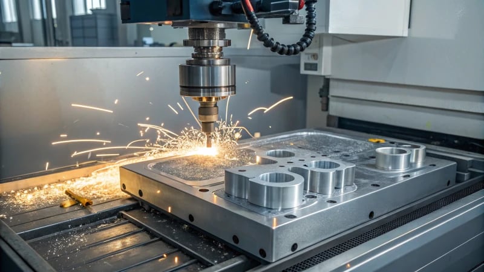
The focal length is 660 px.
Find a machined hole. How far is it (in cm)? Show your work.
Position in the image: (276, 177)
Edges: (259, 177), (293, 178)
Size in the image = √((293 - 259)² + (178 - 177)²) = 34 px
Physical size ≈ 5.1 cm
Depth = focal length · physical size / size in the image = 660 · 5.1 / 34 = 99.0 cm
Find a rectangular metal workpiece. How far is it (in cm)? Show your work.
Position in the image: (279, 166)
Edges: (124, 190), (454, 178)
Size in the image = √((454 - 124)² + (190 - 178)²) = 330 px
Physical size ≈ 49.3 cm
Depth = focal length · physical size / size in the image = 660 · 49.3 / 330 = 98.6 cm
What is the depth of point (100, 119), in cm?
134.5
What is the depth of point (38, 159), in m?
1.270
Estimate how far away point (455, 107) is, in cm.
133.9
